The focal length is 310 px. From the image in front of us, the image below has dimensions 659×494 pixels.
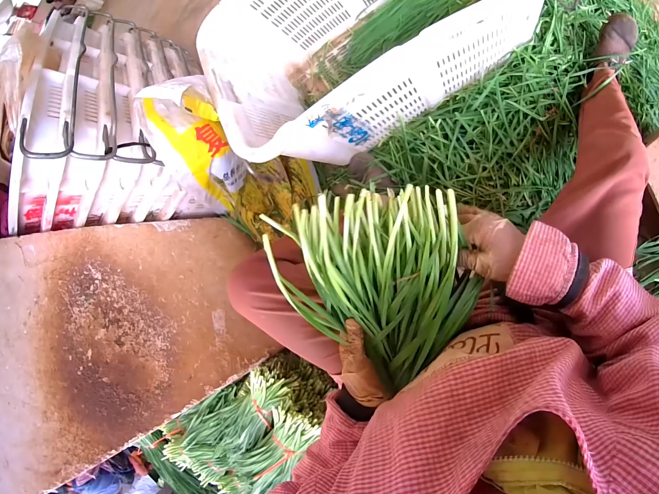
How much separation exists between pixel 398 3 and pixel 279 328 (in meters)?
0.83

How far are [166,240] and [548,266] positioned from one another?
0.69 metres

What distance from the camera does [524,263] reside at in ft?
0.80

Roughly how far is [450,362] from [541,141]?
20.90 inches

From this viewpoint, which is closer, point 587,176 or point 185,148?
point 587,176

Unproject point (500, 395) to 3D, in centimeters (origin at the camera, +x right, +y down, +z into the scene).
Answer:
(13.2, 12.1, 19.9)

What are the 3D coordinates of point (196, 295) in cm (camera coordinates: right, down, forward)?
(-27.8, 9.8, 59.2)

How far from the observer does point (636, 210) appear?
25.2 centimetres

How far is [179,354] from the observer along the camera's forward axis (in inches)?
18.69

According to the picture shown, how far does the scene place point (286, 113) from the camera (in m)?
0.73

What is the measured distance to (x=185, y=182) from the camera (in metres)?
0.54

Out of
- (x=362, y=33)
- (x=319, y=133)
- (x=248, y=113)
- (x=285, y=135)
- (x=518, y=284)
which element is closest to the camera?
(x=518, y=284)

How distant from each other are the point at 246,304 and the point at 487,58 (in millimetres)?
642

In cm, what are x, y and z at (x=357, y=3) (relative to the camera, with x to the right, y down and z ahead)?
(4.6, -69.6, 68.0)

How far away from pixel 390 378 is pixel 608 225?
1.145 ft

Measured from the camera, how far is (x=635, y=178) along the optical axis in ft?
0.78

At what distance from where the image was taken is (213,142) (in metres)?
0.55

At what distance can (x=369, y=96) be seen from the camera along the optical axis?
482 mm

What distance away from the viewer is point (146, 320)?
1.526 ft

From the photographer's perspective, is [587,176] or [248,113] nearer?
[587,176]

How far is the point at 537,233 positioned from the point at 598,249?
15.2 centimetres

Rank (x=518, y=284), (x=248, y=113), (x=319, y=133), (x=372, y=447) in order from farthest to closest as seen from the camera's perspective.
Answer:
(x=248, y=113)
(x=319, y=133)
(x=518, y=284)
(x=372, y=447)

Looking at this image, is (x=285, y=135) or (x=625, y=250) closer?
(x=625, y=250)
